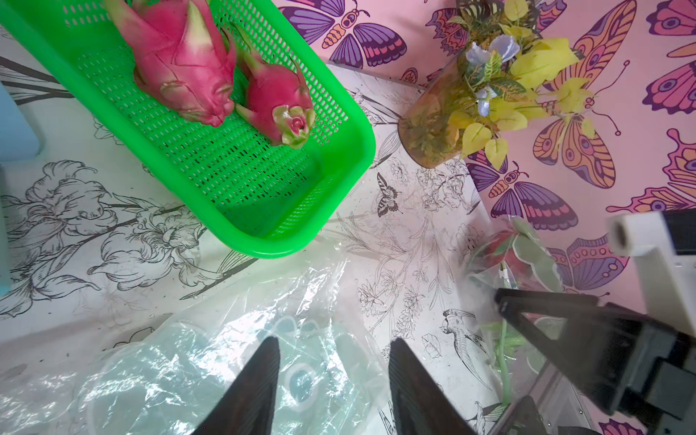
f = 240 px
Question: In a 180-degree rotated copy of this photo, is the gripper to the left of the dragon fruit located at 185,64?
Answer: yes

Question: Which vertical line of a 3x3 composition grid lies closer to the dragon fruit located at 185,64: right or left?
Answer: left

